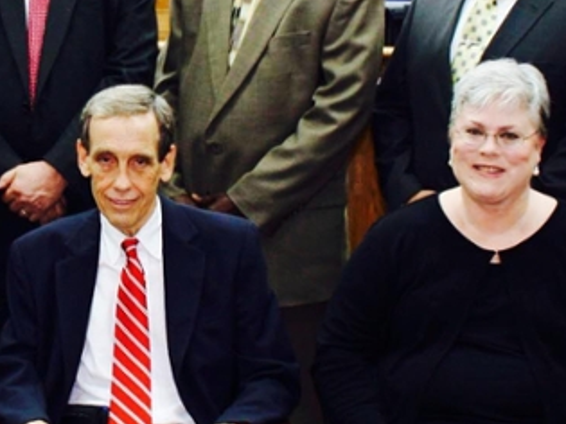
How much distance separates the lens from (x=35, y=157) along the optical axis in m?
3.87

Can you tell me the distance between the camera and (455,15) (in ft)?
12.7

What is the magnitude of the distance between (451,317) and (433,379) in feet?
0.39

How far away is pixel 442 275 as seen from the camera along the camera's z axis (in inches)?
131

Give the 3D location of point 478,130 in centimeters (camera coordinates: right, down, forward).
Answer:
(35, -15, 325)

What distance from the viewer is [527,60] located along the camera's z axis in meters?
3.70

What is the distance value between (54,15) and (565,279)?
1253 mm

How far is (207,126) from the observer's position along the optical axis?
389cm

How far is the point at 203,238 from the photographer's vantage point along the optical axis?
344 centimetres

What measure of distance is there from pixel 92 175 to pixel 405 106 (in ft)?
2.83

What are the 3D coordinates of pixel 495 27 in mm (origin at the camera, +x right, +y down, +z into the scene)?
(441, -385, 3781)

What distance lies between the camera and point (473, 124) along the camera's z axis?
3250 mm

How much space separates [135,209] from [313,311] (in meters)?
0.77

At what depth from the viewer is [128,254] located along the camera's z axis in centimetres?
339

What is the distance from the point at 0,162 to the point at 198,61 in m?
0.50

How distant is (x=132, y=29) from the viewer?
12.7 ft

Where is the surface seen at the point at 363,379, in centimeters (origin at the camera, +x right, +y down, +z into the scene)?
(15, 31, 337)

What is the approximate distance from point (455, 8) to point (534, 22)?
211 mm
